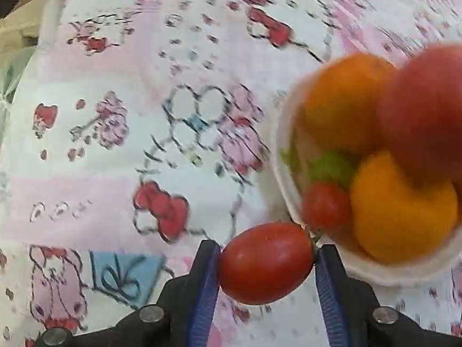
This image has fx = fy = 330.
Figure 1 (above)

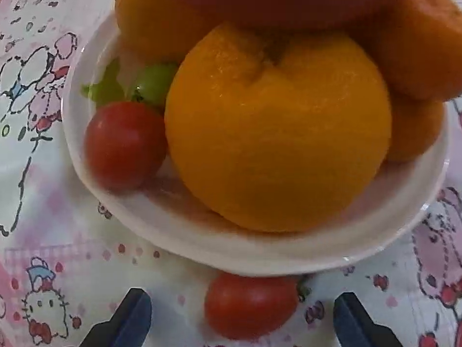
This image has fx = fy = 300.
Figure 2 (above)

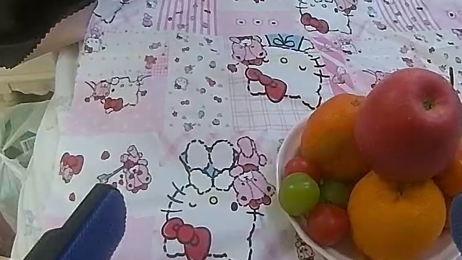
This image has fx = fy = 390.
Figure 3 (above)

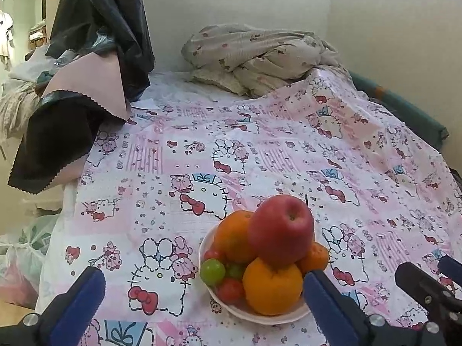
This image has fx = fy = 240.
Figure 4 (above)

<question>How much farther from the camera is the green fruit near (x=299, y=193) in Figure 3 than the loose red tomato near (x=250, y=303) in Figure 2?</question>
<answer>185 millimetres.</answer>
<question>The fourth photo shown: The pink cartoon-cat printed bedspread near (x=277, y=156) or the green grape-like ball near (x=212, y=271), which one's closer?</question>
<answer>The green grape-like ball.</answer>
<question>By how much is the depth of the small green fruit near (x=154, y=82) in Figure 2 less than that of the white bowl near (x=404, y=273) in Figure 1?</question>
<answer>99 millimetres.</answer>
